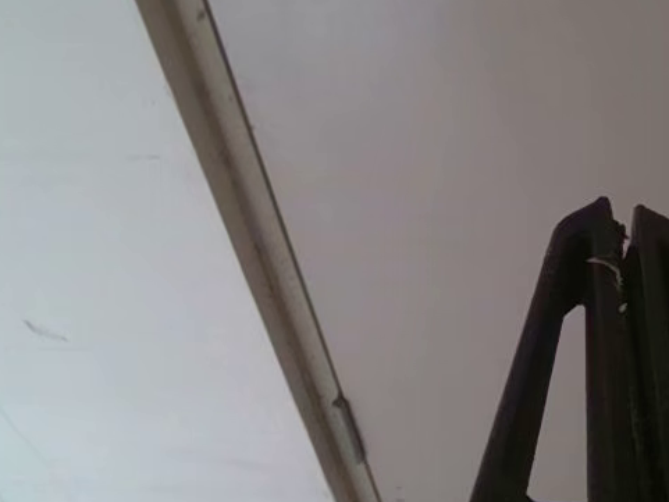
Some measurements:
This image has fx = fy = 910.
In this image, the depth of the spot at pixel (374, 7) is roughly 63.9 centimeters.
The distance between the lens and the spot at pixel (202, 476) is 106.1 centimeters.
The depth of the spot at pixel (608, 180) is 67.8 centimeters.
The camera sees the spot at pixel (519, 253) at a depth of 75.4 centimeters.
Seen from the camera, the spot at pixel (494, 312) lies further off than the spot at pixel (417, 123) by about 11.6 centimeters.
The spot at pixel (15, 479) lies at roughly 116.0 centimeters from the camera.
